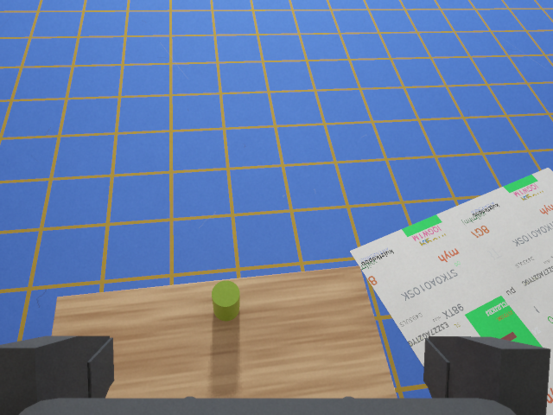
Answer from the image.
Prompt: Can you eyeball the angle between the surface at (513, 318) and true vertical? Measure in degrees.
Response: About 90°

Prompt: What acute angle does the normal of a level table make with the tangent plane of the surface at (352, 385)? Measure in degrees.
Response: About 90°

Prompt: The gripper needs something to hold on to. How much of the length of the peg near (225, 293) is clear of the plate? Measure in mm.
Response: About 21 mm

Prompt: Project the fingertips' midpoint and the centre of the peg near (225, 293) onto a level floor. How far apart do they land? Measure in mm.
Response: About 51 mm

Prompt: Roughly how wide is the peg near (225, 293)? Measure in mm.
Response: About 14 mm

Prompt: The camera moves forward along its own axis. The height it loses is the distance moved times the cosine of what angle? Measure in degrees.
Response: About 34°

